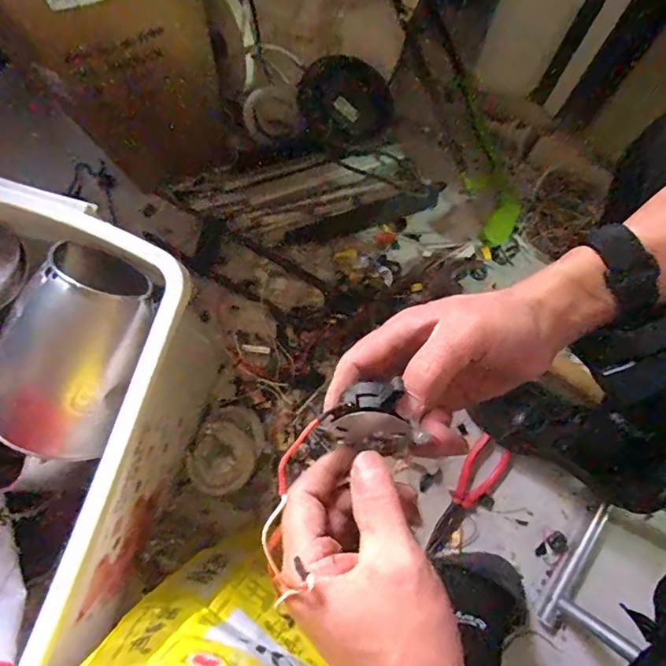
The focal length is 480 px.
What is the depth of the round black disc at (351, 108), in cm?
72.6
